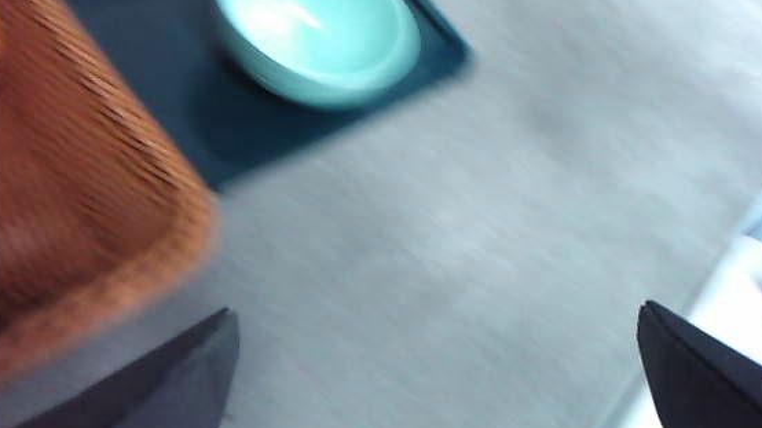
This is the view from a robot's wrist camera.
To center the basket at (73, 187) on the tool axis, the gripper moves 18 cm left and 4 cm down.
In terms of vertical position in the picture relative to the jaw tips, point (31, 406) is further down.
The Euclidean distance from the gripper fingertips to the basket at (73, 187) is 26 cm.
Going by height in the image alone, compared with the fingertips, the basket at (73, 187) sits higher.
